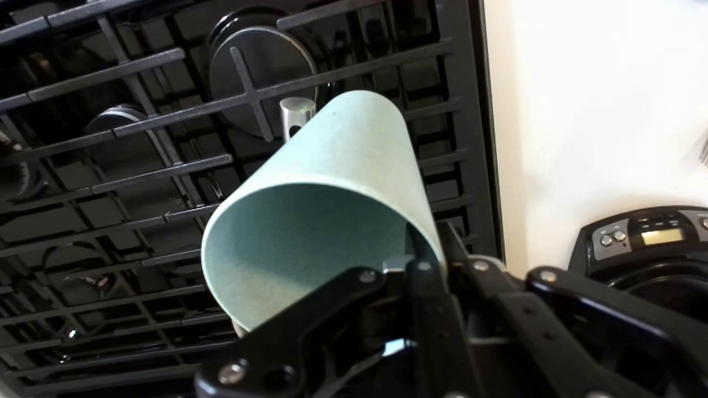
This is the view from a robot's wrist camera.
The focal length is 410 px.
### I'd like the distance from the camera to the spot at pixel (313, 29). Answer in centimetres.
about 36.3 cm

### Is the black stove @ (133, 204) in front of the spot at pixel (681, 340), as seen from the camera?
no

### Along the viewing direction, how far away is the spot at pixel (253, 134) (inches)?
about 16.4 in

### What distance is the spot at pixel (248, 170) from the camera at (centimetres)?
about 44.3 cm

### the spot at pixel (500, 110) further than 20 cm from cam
yes

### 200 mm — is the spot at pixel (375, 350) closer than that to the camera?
yes

